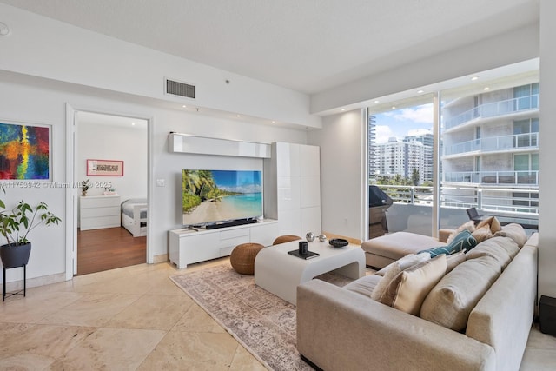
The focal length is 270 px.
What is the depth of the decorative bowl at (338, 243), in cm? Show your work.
Endpoints: (328, 243), (348, 243)
Actual span ~ 24.1 cm
Span in pixels = 348 - 328 = 20 px
Depth = focal length * actual span / span in pixels = 270 * 24.1 / 20 = 325.4 cm
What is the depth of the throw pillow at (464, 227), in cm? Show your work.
Endpoints: (446, 240), (475, 226)
Actual span ~ 36.8 cm
Span in pixels = sqrt((475 - 446)**2 + (240 - 226)**2) = 32 px
Depth = focal length * actual span / span in pixels = 270 * 36.8 / 32 = 310.5 cm
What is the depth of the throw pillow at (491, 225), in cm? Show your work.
Endpoints: (475, 226), (501, 226)
Actual span ~ 26.6 cm
Span in pixels = 501 - 475 = 26 px
Depth = focal length * actual span / span in pixels = 270 * 26.6 / 26 = 276.2 cm
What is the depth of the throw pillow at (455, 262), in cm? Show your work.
Endpoints: (446, 270), (466, 255)
Actual span ~ 16.7 cm
Span in pixels = sqrt((466 - 446)**2 + (270 - 255)**2) = 25 px
Depth = focal length * actual span / span in pixels = 270 * 16.7 / 25 = 180.4 cm
